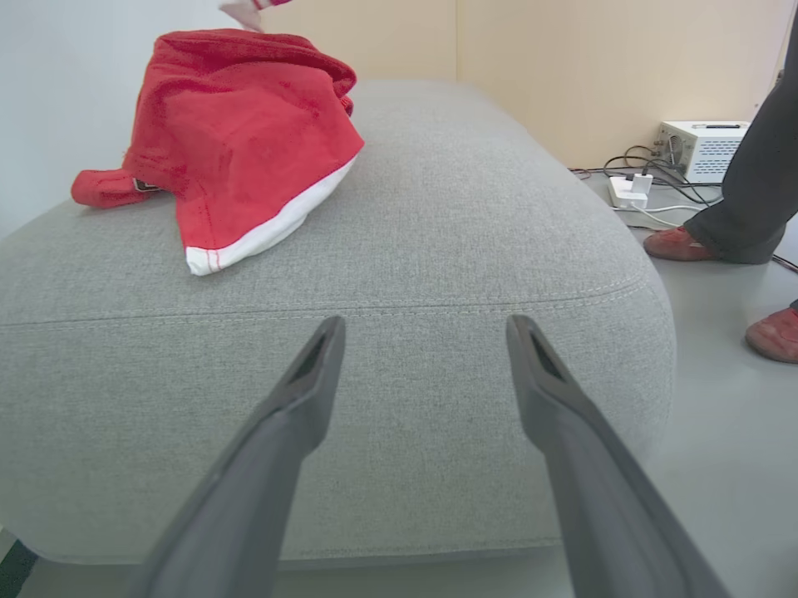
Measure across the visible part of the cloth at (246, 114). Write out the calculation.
True size: about 15.4 cm
Opposite edges: (179, 225), (295, 36)
Size in the image = sqrt((295 - 179)^2 + (225 - 36)^2) = 222 px
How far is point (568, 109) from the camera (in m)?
1.178
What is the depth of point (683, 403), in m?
0.529
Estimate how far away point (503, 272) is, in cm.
23.3
